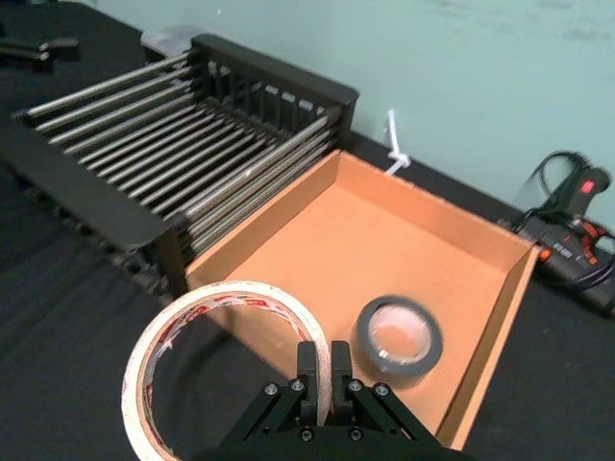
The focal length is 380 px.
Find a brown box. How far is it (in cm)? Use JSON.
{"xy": [351, 235], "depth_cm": 35.4}
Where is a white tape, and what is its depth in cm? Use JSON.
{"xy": [259, 295], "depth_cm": 19.6}
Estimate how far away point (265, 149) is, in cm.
43.0
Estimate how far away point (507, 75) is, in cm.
35.4
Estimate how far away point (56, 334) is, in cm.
26.2
